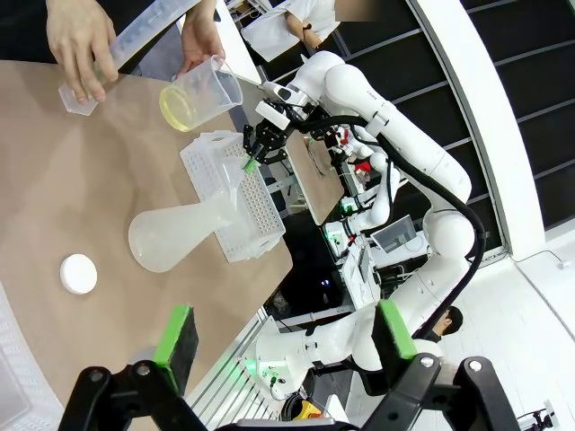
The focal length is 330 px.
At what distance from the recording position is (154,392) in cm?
8.6

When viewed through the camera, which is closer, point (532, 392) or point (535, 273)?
point (532, 392)

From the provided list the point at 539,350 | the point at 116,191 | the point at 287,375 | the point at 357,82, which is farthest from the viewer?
the point at 539,350

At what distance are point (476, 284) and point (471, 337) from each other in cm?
122.8

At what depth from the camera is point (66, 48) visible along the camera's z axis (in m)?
0.287

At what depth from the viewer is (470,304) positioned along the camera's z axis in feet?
12.112

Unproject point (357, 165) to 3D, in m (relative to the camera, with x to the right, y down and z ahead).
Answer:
(0.859, -0.674, 3.858)

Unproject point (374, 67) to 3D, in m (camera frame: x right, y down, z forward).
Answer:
(1.237, -2.161, 4.131)

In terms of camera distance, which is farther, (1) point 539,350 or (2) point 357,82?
(1) point 539,350

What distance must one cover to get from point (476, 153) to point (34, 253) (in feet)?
15.807

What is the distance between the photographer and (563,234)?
3.627 metres

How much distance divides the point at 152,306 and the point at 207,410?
0.355m

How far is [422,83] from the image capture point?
13.005 feet

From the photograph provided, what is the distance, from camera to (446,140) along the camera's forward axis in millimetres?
4090

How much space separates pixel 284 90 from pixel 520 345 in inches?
130.87

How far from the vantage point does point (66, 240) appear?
0.367 m

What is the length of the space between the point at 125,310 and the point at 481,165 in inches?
187.59

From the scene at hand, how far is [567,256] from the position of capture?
3273 millimetres

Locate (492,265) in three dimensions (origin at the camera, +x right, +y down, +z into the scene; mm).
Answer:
(3127, 670, 4222)

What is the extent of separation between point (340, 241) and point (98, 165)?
1.641m

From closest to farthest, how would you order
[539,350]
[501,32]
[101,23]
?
[101,23], [539,350], [501,32]

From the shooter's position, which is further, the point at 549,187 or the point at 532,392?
the point at 549,187

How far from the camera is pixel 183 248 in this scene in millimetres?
469
